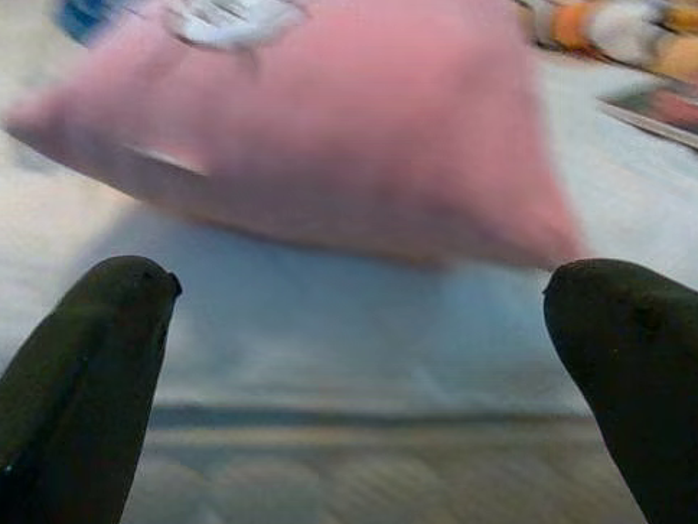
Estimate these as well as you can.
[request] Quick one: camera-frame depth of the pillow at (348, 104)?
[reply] ~244 millimeters
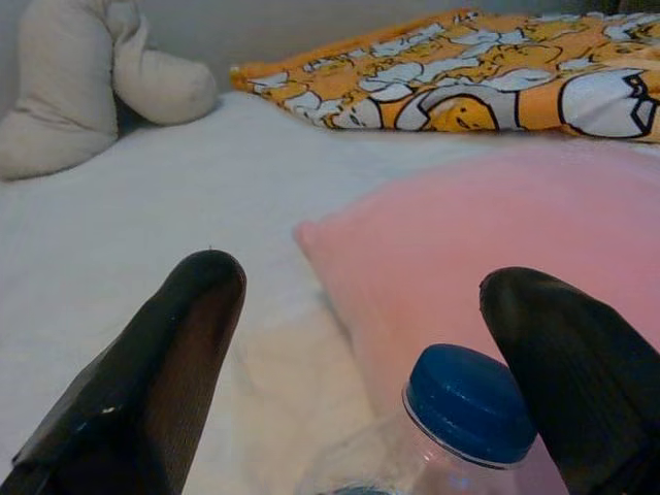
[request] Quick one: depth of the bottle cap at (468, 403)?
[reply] ~90 millimeters
